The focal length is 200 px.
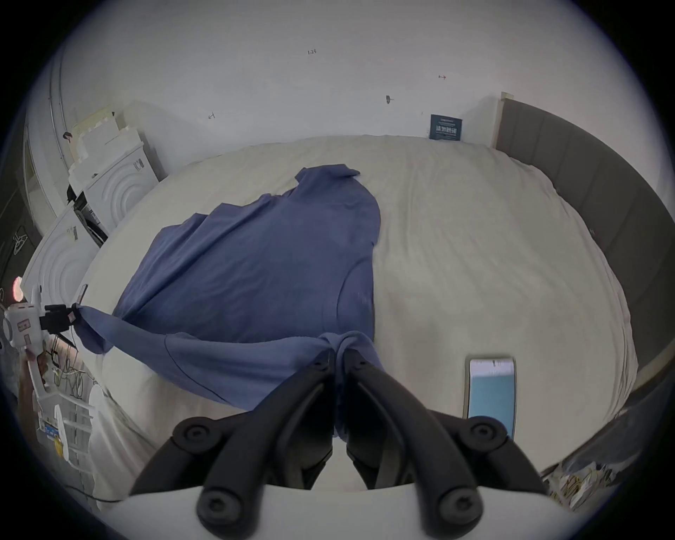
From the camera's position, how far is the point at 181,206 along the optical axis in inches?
20.41

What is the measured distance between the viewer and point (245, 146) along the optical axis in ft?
3.060

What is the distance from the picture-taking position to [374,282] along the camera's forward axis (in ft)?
0.886

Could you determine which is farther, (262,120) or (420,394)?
(262,120)

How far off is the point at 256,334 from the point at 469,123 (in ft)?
4.116

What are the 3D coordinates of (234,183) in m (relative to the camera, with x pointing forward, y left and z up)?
(0.544, 0.327, 0.277)

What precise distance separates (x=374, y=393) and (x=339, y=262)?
0.232 metres

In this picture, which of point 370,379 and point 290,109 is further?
point 290,109

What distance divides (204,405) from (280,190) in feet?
1.525

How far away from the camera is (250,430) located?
0.145 ft

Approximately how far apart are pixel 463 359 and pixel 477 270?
14.4cm

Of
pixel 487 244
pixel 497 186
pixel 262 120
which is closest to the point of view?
pixel 487 244

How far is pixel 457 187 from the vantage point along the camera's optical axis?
408 mm

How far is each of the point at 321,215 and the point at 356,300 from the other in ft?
0.627

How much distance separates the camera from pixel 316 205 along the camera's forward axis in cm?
38.8

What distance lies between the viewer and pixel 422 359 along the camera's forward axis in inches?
7.90

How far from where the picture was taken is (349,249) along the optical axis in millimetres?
304

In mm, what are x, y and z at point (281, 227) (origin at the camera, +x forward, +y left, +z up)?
(356, 103, 80)

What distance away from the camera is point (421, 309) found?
23.8 cm

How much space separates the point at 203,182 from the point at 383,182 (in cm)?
66.9

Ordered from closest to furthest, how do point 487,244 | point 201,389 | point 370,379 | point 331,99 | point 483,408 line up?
point 370,379 → point 483,408 → point 201,389 → point 487,244 → point 331,99

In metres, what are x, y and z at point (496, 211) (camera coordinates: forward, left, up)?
(0.339, -0.352, 0.130)

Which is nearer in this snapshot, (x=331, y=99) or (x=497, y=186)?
(x=497, y=186)
